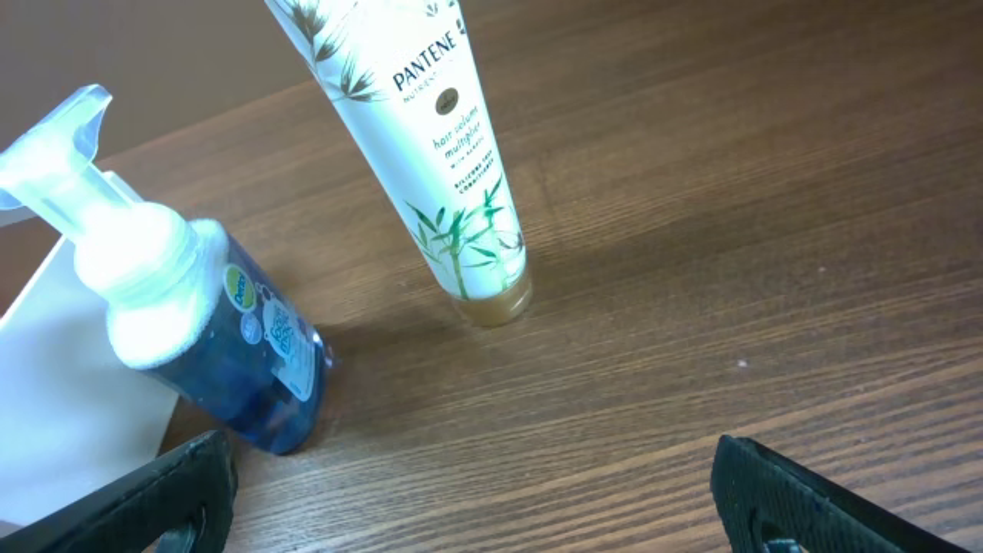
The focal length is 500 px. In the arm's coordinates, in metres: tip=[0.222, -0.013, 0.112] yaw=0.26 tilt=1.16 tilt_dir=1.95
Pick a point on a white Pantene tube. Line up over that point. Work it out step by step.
White Pantene tube: at (384, 48)
Going straight down, the gripper lands: below the image
Offset right in the image ≈ -0.025 m
Offset up in the image ≈ 0.116 m
Image right, in the arm's axes = (cos(yaw), sin(yaw)) = (cos(0.26), sin(0.26)) = (0.966, 0.257)
Image up, in the arm's axes = (-sin(yaw), cos(yaw)) = (-0.257, 0.966)
Move = offset right × image right + offset up × image up = -0.025 × (0.966, 0.257) + 0.116 × (-0.257, 0.966) = (-0.054, 0.106) m
Target = tip + move = (0.222, -0.013) + (-0.054, 0.106) = (0.168, 0.093) m
Distance to move = √((-0.054)² + 0.106²) = 0.119 m
Lined up already (within 0.02 m)? 0.119 ≥ 0.02, so no
